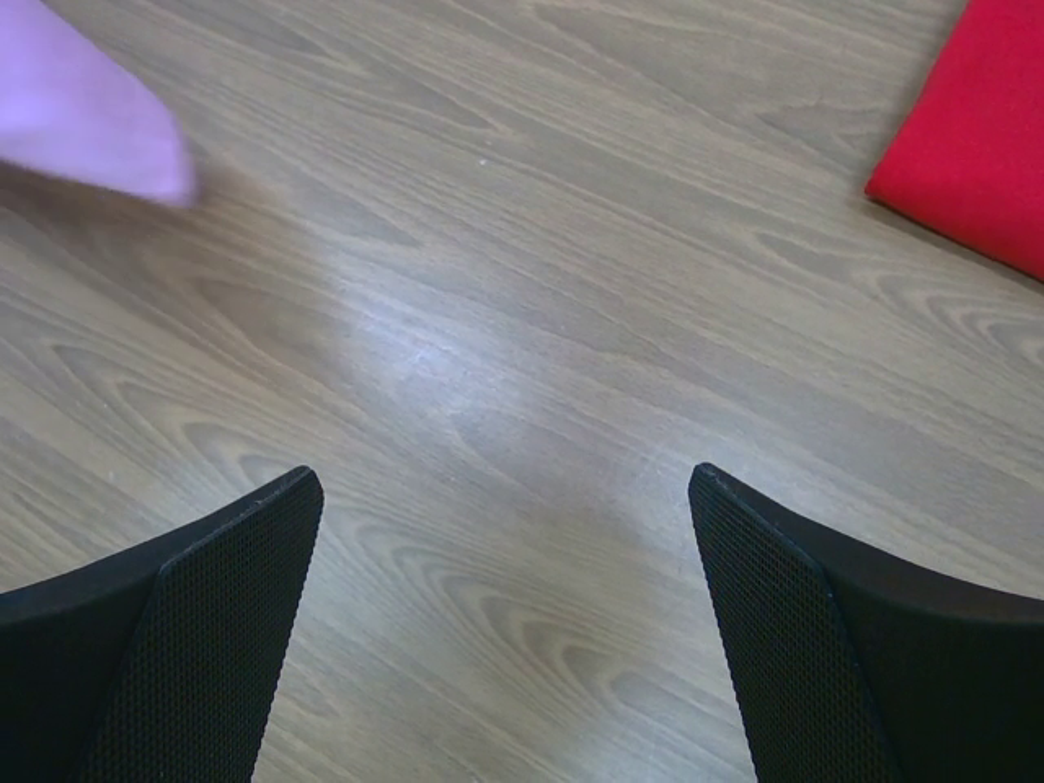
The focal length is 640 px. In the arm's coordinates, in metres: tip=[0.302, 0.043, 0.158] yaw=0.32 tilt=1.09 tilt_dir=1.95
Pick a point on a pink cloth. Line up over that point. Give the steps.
Pink cloth: at (82, 121)
Where the gripper would land: (549, 505)
Offset right in the image: about -0.193 m
Offset up in the image: about 0.162 m
Image right, in the arm's axes = (cos(yaw), sin(yaw)) = (cos(0.32), sin(0.32)) = (0.949, 0.315)
Image up, in the arm's axes = (-sin(yaw), cos(yaw)) = (-0.315, 0.949)
Move = offset right * image right + offset up * image up = -0.193 * (0.949, 0.315) + 0.162 * (-0.315, 0.949) = (-0.234, 0.093) m
Target = tip + move = (0.302, 0.043) + (-0.234, 0.093) = (0.068, 0.136) m
Distance to move = sqrt((-0.234)^2 + 0.093^2) = 0.252 m
Lined up before the move (within 0.02 m)? 0.252 >= 0.02, so no
